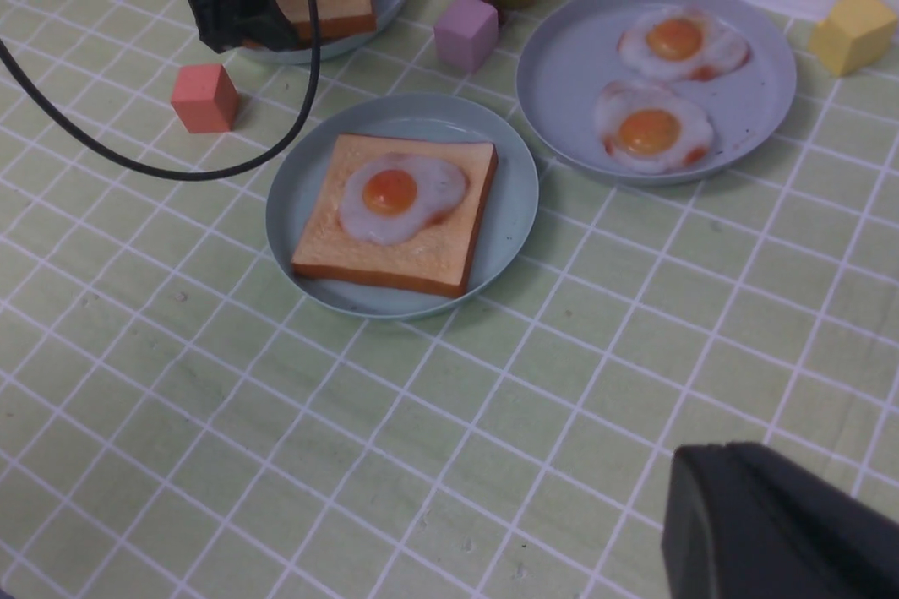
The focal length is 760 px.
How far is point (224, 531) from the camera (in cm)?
43.9
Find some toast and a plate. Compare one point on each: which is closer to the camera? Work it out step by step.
Toast: at (421, 264), depth ≈ 48.3 cm
Plate: at (432, 117), depth ≈ 56.0 cm
Depths: 48.3 < 56.0
Closer to the camera: toast
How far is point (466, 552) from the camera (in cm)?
41.2
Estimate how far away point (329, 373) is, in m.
0.478
